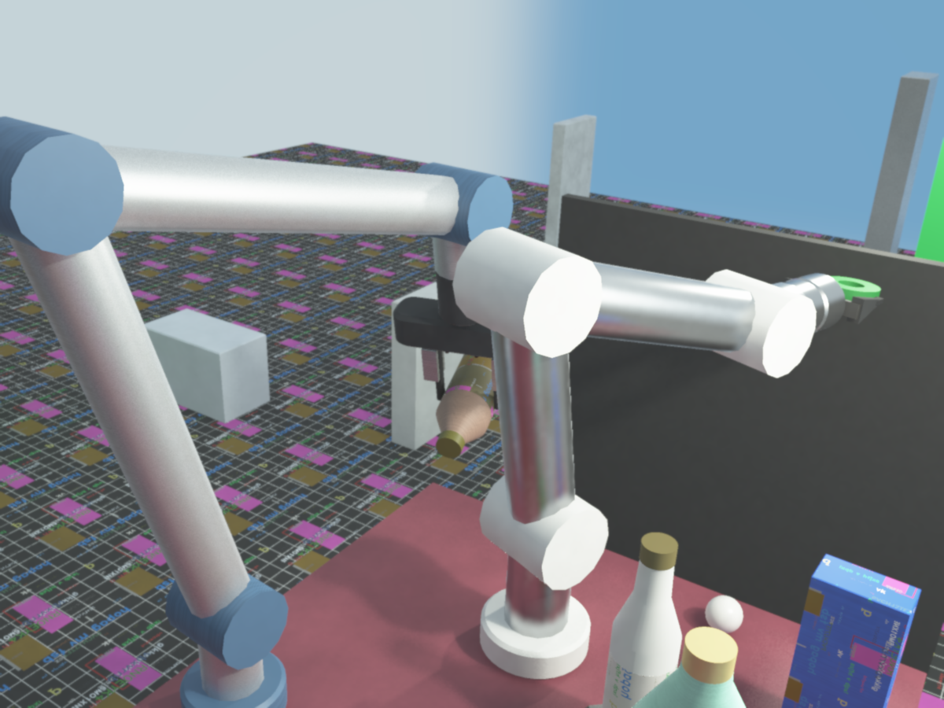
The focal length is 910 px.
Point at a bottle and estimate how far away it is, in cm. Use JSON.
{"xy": [465, 406], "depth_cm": 101.8}
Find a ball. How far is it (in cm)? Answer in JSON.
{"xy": [724, 613], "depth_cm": 98.2}
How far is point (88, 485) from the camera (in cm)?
248.8
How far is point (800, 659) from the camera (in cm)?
83.8
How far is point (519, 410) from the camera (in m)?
0.812
